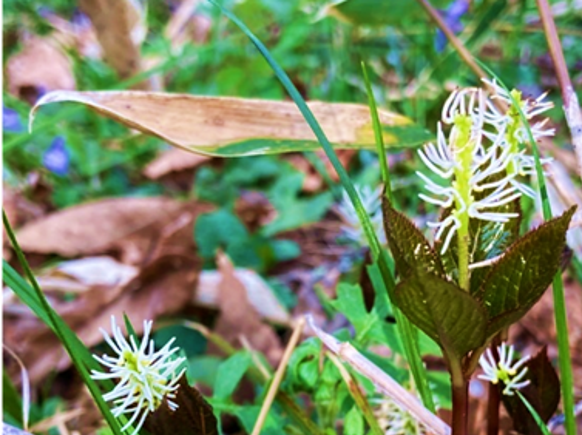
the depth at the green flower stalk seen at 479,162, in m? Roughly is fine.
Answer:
~0.27 m
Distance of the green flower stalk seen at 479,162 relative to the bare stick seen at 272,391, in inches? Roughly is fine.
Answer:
~5 in
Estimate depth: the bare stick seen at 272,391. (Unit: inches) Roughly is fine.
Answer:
~14 in
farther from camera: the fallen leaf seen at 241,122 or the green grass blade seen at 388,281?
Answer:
The fallen leaf
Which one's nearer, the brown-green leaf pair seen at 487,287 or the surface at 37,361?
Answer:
The brown-green leaf pair seen at 487,287
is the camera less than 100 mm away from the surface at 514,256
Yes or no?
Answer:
No
